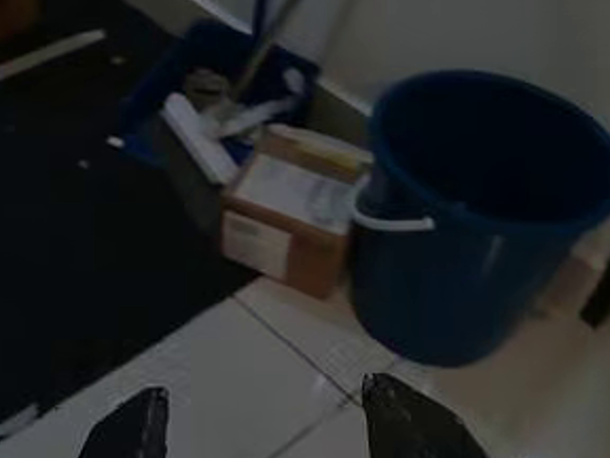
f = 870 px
> Pixel column 433, row 138 from pixel column 545, row 162, distance in cm?
13.1cm
> Give me the depth of pixel column 378, row 138. I need it in cm.
95.3cm
> How far is pixel column 433, row 138 from me, looking through this camera in cm?
109.1cm
> Work out how far pixel column 227, row 333 is from the camera's viewpoint. I need it in cm.
104.1cm
